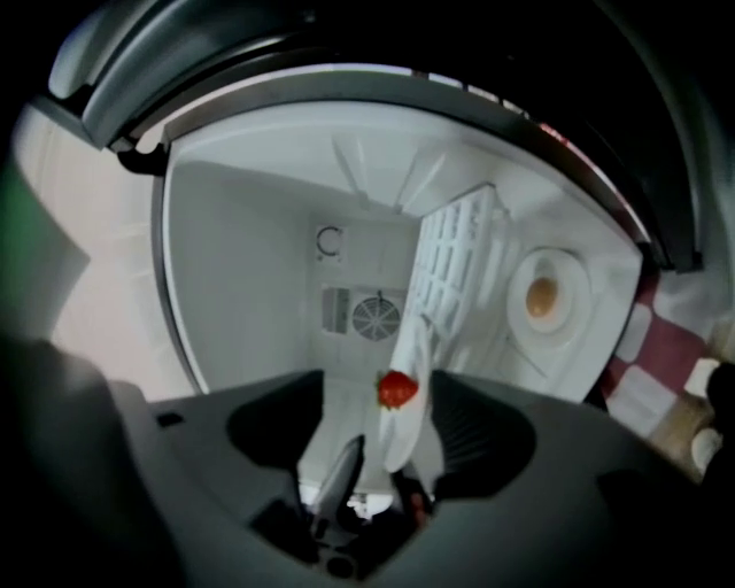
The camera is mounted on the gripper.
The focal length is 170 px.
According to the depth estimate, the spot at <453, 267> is 4.8 inches from the camera.
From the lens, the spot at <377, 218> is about 9.7 inches away.
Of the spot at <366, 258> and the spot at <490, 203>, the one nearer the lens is the spot at <490, 203>.
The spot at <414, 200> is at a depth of 5.7 inches.
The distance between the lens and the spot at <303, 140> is 2.5 inches.
